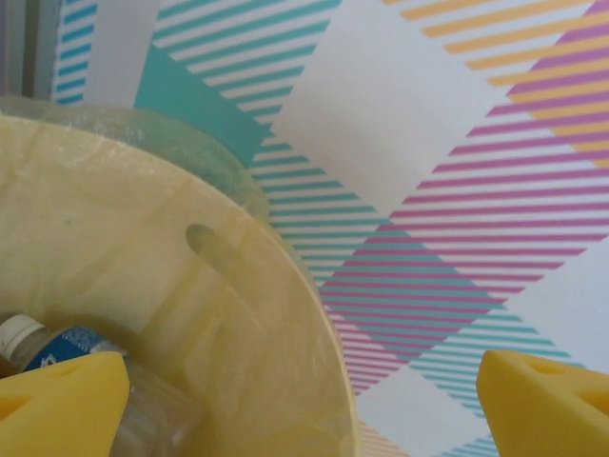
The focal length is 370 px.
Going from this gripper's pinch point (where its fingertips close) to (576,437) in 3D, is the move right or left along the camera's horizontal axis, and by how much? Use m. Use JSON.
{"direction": "right", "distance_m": 0.046}

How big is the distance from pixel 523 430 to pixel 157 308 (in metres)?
0.257

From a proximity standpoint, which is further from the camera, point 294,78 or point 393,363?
point 393,363

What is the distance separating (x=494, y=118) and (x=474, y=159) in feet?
0.071

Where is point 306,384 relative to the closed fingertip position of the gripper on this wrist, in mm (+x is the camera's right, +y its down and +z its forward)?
(3, 44, 99)

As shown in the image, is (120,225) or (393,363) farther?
(393,363)

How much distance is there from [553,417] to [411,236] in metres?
0.161

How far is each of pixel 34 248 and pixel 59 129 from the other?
0.091m

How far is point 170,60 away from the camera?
220mm

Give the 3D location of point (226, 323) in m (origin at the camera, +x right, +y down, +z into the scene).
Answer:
(-0.049, 0.063, 0.253)

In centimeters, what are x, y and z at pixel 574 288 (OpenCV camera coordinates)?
(15.3, 3.3, 20.6)

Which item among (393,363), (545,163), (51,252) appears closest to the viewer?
(545,163)

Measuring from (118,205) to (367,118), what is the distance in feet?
0.515

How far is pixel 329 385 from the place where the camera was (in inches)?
7.15

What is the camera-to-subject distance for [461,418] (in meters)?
0.286

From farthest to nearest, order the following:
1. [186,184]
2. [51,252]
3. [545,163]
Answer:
[51,252]
[186,184]
[545,163]

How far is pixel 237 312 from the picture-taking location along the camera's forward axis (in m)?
0.246

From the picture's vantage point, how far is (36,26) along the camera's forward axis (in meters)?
0.225

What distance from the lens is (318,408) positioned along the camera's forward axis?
18.1 cm

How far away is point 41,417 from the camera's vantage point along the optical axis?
0.210 feet

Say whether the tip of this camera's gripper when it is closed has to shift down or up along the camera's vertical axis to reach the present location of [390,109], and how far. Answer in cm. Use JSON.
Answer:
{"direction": "up", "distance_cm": 9.7}

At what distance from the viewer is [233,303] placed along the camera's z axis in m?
0.247

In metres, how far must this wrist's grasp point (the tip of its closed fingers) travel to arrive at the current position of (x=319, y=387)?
0.103

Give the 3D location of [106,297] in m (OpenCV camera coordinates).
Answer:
(-0.146, 0.051, 0.280)

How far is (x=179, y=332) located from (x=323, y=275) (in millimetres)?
118

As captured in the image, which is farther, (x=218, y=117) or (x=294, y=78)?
(x=218, y=117)

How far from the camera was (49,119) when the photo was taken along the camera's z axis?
0.631ft
